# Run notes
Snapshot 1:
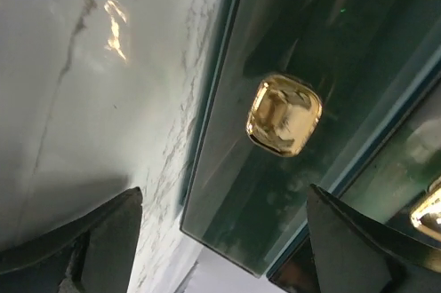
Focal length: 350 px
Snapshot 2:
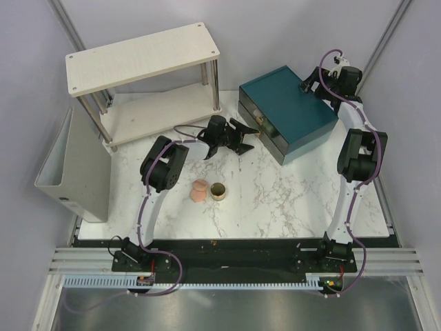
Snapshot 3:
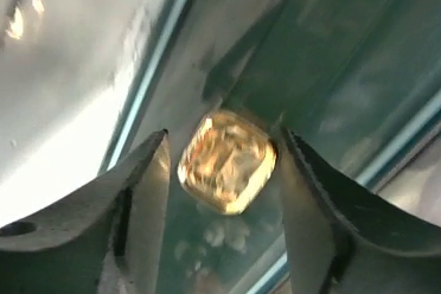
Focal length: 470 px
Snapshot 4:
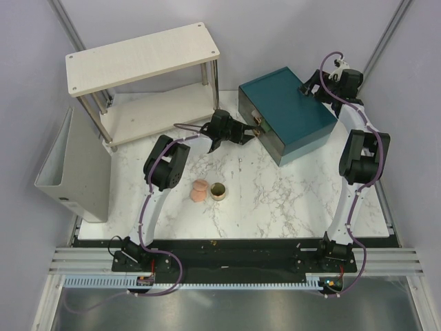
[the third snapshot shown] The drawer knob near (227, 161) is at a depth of 15.1 cm.
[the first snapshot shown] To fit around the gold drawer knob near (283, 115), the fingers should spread 2.9 cm.
